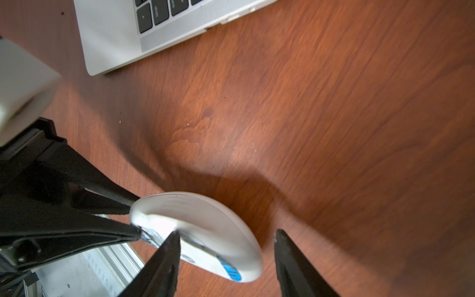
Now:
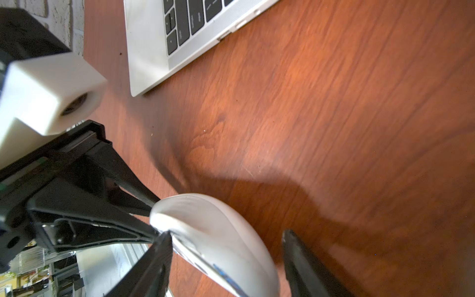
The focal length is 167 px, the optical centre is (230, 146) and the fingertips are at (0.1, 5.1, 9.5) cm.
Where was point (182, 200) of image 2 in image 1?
[173, 198]
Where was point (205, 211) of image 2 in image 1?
[204, 210]
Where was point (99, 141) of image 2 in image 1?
[52, 142]
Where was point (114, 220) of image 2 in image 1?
[90, 227]
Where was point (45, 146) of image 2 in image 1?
out of view
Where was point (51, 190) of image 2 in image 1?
[3, 209]
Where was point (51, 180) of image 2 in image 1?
[1, 198]
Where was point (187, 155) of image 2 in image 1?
[167, 148]
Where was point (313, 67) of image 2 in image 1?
[302, 77]
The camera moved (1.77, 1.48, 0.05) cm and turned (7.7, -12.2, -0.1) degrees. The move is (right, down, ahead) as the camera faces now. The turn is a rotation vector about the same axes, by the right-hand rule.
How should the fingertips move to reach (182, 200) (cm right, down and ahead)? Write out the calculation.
Same point in image 1: (173, 198)
Lens distortion: small
With the camera's turn undone = (173, 198) rotated by (-7.7, 12.2, 0.1) degrees = (209, 221)
Shift in x = 209 - 182 = 27 px
Pixels from centre = 209 - 230 = -21 px
Depth = (focal length · move right - pixels from centre · move ahead) / shift = (167 · 1.77 - (-21) · 0.05) / 27 = (295.59 - (-1.05)) / 27 = 296.64 / 27 = 11.0 cm
Right of the camera ≈ -3.2 cm
Down from the camera ≈ 3.3 cm
From the fingertips = (right, down, depth) - fingertips = (-3.2, 3.3, 11.0) - (0.1, 5.1, 9.5) = (-3.3, -1.8, 1.5) cm
If I closed now, would that point be between the fingertips? no
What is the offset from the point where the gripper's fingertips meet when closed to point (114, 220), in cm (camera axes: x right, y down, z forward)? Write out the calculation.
Same point in image 1: (90, 227)
Lens distortion: small
With the camera's turn undone = (90, 227) rotated by (-7.7, 12.2, 0.1) degrees = (135, 242)
Shift in y = 242 - 220 = 22 px
Pixels from centre = 242 - 146 = 96 px
Depth = (focal length · move down - pixels from centre · move ahead) / shift = (167 · 1.48 - 96 · 0.05) / 22 = (247.16 - 4.8) / 22 = 242.36 / 22 = 11.0 cm
Right of the camera ≈ -7.7 cm
Down from the camera ≈ 4.6 cm
From the fingertips = (right, down, depth) - fingertips = (-7.7, 4.6, 11.0) - (0.1, 5.1, 9.5) = (-7.8, -0.5, 1.5) cm
If I closed now, would that point be between the fingertips? no
